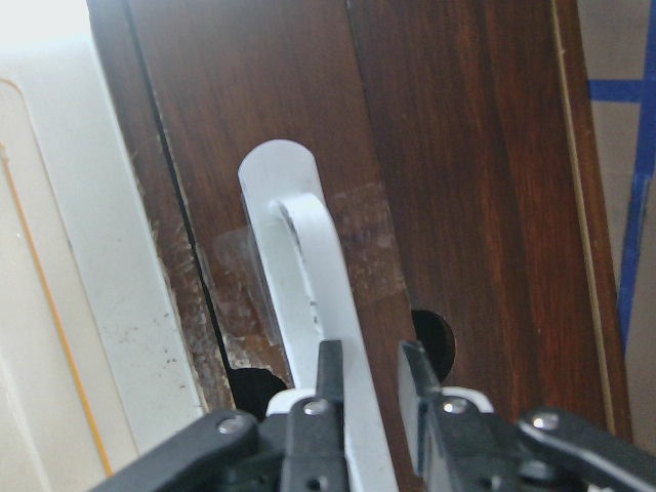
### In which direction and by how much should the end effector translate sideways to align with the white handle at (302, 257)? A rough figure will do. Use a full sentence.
The side-to-side move that centers the gripper on the white handle at (302, 257) is 0.02 meters to the left.

